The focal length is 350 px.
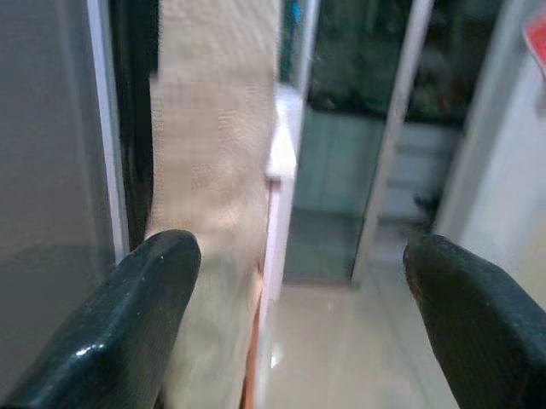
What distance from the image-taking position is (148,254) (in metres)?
0.079

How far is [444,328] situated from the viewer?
80 mm

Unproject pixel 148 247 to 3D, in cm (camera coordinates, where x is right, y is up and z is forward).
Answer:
(-3.0, -1.0, 8.2)

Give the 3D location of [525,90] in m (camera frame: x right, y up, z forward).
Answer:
(0.725, 0.335, 0.994)

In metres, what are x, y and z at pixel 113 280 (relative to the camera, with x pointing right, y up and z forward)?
(-0.032, -0.015, 0.070)

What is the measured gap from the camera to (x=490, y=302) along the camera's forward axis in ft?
0.218

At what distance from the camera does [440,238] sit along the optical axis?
9.4cm

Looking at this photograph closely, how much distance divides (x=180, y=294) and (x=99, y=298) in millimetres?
27

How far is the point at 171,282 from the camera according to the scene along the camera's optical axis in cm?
8.2

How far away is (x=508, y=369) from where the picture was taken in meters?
0.061

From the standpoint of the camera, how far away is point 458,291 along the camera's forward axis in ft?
0.249

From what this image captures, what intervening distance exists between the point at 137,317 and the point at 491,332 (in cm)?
6.7

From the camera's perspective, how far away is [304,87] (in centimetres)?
104.9

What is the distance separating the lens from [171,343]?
0.085m

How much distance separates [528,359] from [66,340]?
0.077 metres

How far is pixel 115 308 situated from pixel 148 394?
0.079 ft
